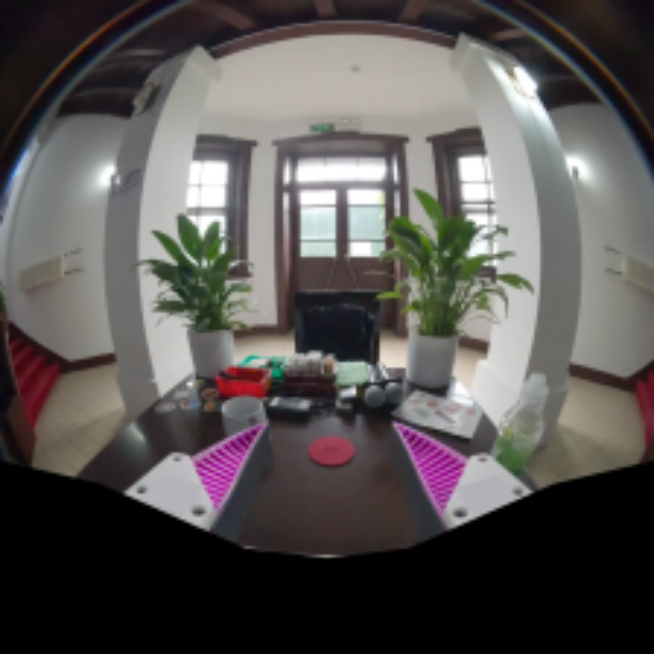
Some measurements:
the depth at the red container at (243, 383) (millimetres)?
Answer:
639
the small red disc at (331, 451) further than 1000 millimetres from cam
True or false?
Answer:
False
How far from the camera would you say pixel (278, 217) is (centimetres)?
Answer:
348.7
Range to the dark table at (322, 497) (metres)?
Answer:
0.343
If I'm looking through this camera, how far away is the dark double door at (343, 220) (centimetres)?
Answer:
363.9
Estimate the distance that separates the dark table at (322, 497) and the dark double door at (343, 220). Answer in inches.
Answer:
149.5
